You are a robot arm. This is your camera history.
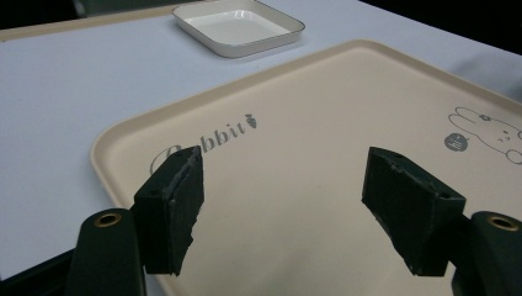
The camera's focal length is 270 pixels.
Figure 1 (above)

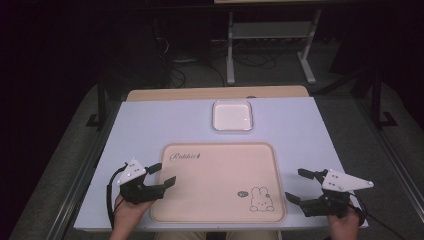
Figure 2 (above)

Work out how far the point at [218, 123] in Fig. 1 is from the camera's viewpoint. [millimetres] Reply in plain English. The point at [218, 123] in Fig. 1 is at a depth of 245 mm.
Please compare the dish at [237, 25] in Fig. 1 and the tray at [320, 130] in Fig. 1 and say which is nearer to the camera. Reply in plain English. The dish at [237, 25] in Fig. 1 and the tray at [320, 130] in Fig. 1 differ in depth, and the closer of them is the tray.
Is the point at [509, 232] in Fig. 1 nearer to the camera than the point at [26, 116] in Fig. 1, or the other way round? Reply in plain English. Depth-wise, of the point at [26, 116] in Fig. 1 and the point at [509, 232] in Fig. 1, the nearer is the point at [509, 232] in Fig. 1.
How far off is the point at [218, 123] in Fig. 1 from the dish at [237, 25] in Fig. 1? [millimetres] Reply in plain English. The real-world distance between the dish at [237, 25] in Fig. 1 and the point at [218, 123] in Fig. 1 is approximately 244 mm.
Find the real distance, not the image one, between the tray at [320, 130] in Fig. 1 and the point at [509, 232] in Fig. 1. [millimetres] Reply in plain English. Between the tray at [320, 130] in Fig. 1 and the point at [509, 232] in Fig. 1, the distance is 195 mm.
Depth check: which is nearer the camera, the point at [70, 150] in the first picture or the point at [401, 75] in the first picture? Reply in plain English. Between the point at [70, 150] in the first picture and the point at [401, 75] in the first picture, the one closer to the camera is the point at [70, 150] in the first picture.
